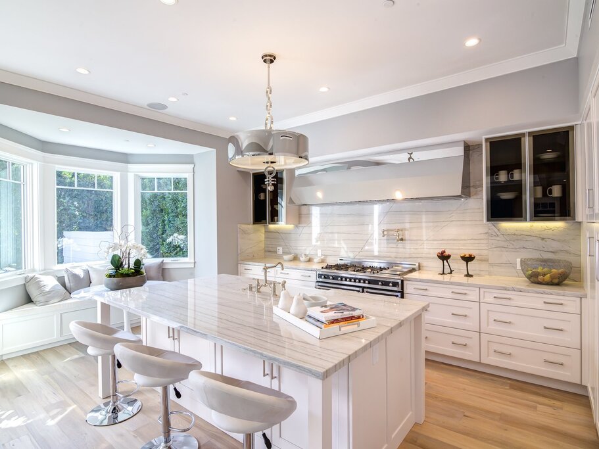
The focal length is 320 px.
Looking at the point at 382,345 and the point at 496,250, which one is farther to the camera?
the point at 496,250

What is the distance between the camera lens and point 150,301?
2.43 meters

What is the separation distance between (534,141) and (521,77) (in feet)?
1.91

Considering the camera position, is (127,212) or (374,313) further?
(127,212)

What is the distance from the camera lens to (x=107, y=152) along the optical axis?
5121 mm

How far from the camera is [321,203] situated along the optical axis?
463cm

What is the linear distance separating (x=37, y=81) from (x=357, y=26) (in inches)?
122

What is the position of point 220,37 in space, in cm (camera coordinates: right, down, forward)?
(-61, -144, 250)

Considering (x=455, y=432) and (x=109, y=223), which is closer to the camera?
(x=455, y=432)

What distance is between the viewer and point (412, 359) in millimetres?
2277

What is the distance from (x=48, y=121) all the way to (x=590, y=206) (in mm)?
4984

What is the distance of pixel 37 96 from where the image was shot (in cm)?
325

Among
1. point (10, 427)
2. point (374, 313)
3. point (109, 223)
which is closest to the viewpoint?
point (374, 313)

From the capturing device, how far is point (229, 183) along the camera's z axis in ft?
16.8

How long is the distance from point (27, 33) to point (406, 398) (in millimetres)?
3809

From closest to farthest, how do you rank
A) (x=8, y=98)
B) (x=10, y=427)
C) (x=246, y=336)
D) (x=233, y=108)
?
(x=246, y=336) < (x=10, y=427) < (x=8, y=98) < (x=233, y=108)

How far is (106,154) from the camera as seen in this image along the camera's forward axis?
16.8 ft

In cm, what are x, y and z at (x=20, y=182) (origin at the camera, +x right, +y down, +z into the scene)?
(-360, -54, 424)

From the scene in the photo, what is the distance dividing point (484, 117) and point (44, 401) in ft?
15.3

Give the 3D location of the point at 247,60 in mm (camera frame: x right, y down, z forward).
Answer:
(-455, -1437, 2849)

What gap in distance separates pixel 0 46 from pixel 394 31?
3.10 m

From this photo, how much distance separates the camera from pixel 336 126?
4094 millimetres

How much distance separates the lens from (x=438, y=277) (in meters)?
3.41
